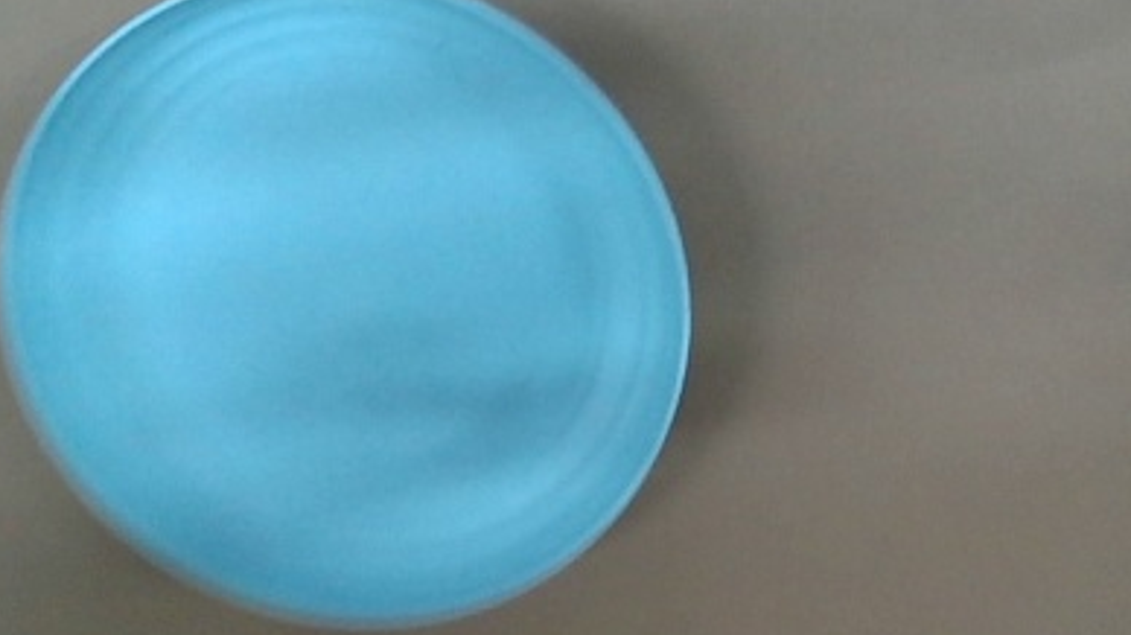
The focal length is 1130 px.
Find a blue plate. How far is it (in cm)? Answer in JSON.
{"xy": [345, 301], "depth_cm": 33.9}
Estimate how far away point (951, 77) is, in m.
0.32
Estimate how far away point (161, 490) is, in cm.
35.3
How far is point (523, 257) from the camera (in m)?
0.33
